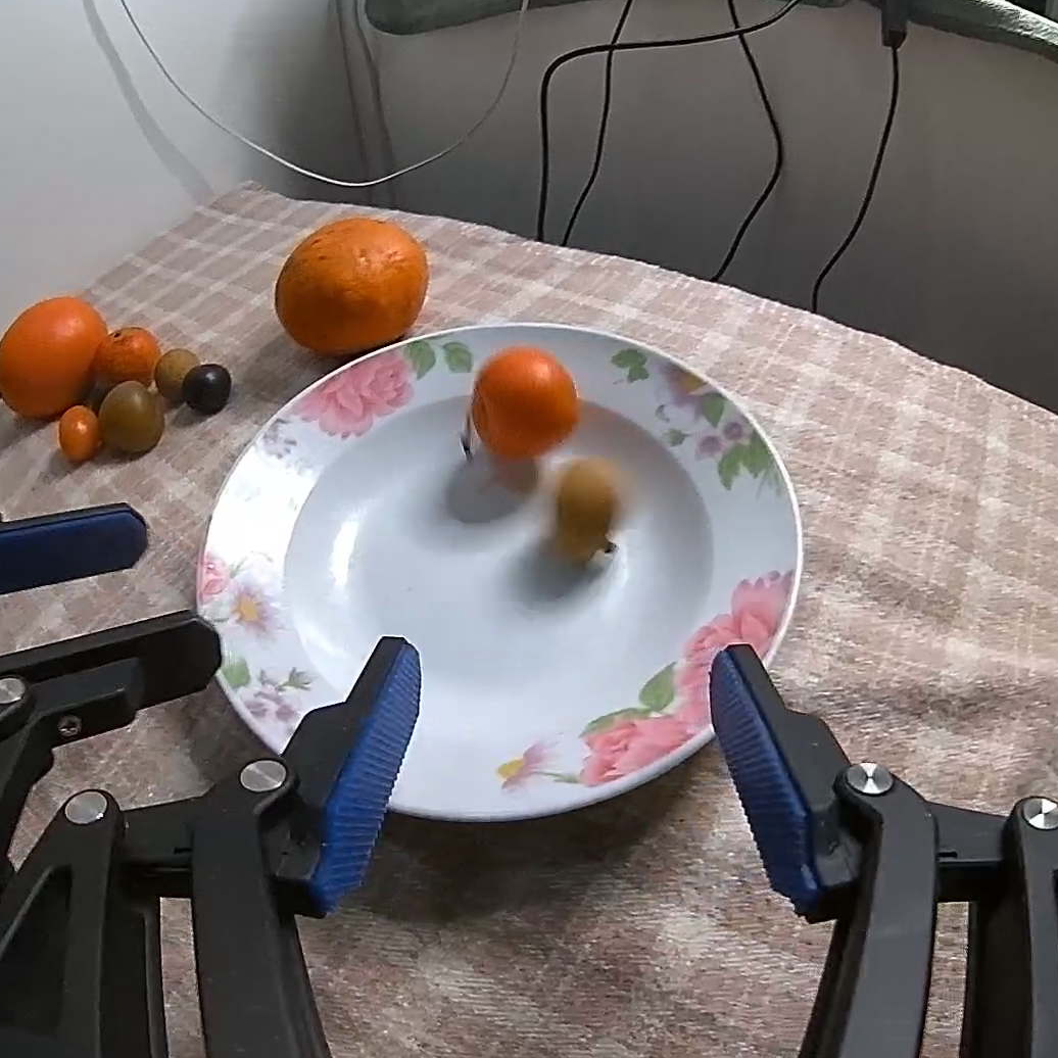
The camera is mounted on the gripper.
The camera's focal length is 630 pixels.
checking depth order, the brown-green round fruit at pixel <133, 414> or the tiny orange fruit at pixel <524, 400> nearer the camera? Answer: The tiny orange fruit
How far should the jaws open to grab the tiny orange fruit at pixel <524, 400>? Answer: 1.4 inches
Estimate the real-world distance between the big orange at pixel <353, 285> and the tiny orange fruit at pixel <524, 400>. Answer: 4.1 inches
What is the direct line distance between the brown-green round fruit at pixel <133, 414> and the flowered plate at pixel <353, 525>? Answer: 5.4 inches
